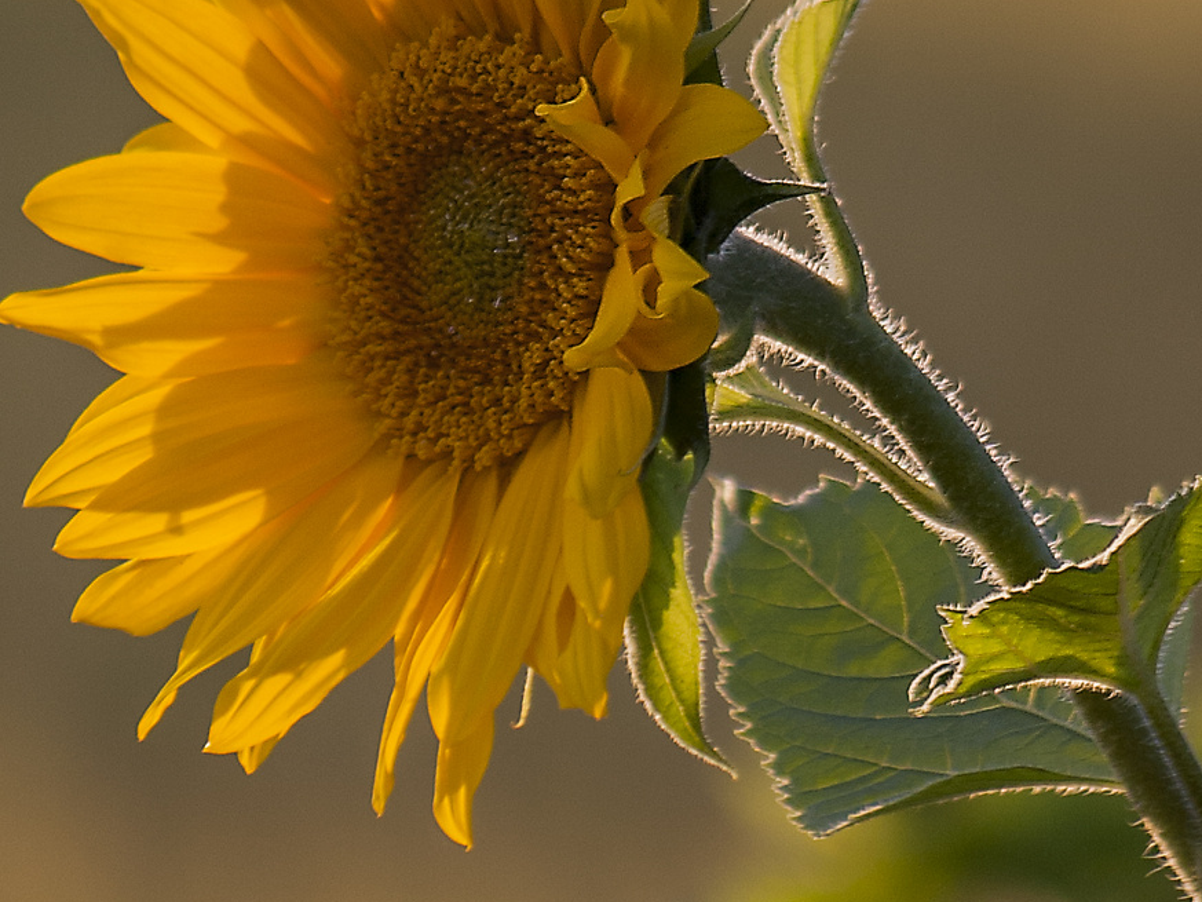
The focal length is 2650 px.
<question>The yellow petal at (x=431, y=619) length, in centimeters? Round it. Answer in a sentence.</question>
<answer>The length of the yellow petal at (x=431, y=619) is about 5 cm.</answer>
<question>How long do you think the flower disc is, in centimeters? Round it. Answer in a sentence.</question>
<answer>At its longest, the flower disc measures roughly 6 cm.</answer>
